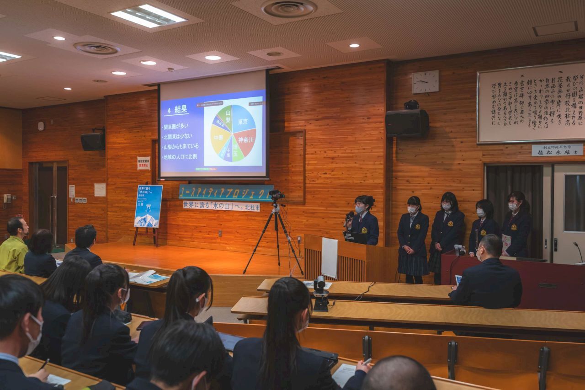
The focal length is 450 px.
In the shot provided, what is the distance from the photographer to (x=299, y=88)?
7.37 m

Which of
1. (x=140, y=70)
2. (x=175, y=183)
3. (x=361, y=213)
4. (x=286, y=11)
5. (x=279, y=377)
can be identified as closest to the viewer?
(x=279, y=377)

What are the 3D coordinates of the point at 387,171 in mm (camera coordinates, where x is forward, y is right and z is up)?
(6703, 1407, 352)

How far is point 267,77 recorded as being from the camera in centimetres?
726

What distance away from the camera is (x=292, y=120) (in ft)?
24.4

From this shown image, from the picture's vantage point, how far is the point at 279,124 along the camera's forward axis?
7.57 m

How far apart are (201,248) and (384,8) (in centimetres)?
550

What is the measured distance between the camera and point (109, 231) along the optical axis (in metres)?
9.70

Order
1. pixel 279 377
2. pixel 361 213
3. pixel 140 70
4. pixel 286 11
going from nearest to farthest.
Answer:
pixel 279 377 < pixel 286 11 < pixel 361 213 < pixel 140 70

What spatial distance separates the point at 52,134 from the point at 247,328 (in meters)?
9.89

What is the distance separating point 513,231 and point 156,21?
16.0 feet

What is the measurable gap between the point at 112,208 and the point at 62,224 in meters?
2.11

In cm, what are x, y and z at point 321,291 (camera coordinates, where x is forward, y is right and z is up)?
(337, 22, -72)

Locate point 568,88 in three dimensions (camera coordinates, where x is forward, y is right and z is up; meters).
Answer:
(5.63, 3.44, 1.32)

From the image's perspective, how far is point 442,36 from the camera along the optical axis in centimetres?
554

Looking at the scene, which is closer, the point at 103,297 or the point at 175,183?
the point at 103,297

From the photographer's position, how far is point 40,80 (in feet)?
26.9

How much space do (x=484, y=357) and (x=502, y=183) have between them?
4.24 metres

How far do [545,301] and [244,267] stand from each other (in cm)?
405

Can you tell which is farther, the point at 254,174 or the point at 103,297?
the point at 254,174

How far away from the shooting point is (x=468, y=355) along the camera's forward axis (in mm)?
2656

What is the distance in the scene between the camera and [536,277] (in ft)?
14.3

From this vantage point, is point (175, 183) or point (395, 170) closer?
point (395, 170)
